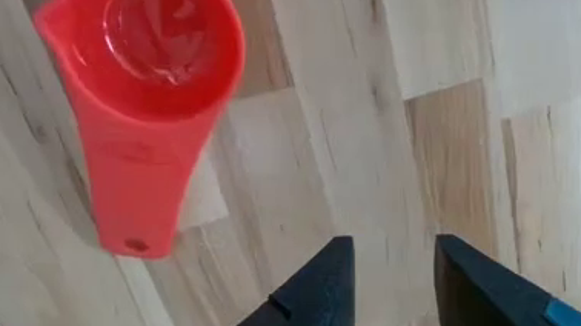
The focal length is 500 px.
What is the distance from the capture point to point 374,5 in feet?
0.67

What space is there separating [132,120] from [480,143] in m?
0.15

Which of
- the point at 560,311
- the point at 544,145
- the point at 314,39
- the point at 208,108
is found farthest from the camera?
the point at 544,145

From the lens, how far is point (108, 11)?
18.7 cm

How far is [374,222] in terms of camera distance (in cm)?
23.7

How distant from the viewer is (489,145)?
22.7 cm

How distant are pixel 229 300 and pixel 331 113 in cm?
10.5

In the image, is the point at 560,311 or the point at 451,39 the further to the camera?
the point at 451,39

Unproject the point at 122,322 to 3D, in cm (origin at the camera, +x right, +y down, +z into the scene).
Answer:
(-7.9, 7.6, 24.7)

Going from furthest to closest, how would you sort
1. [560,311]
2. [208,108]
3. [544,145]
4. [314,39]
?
[544,145] → [314,39] → [208,108] → [560,311]

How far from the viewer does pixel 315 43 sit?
208mm

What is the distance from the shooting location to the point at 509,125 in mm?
224

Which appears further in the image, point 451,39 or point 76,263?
point 76,263

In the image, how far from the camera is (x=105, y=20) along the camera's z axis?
18.8 cm

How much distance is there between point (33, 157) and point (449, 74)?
17.9cm

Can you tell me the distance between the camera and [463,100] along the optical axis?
21.9cm

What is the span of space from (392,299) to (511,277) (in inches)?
7.17

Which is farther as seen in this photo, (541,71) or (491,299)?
(541,71)

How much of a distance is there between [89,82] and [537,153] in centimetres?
19.6

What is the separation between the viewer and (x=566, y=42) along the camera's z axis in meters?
0.21

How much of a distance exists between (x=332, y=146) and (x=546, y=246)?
0.13 m

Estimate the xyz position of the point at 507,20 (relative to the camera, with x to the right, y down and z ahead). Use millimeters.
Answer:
(95, -62, 208)

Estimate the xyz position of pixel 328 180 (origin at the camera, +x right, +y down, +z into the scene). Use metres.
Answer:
(0.018, 0.008, 0.228)
